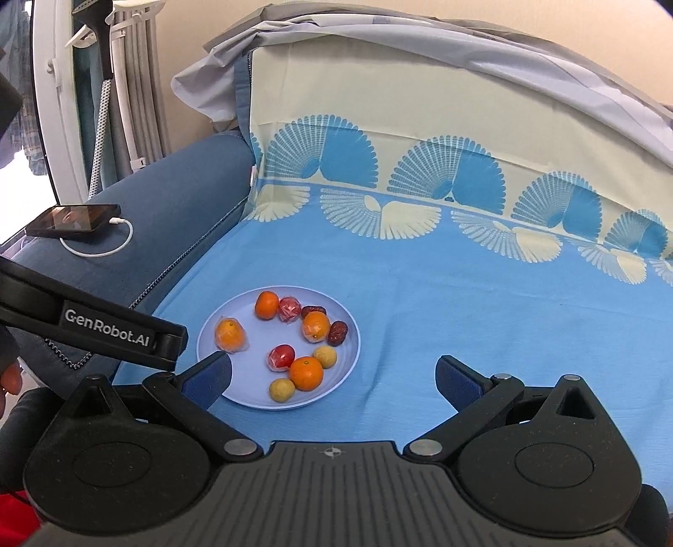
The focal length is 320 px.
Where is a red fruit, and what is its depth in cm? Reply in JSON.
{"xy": [279, 359], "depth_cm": 34.9}
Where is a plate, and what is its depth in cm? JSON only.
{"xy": [251, 375], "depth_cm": 35.4}
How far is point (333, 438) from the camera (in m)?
0.292
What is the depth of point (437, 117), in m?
0.600
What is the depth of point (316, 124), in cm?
65.6
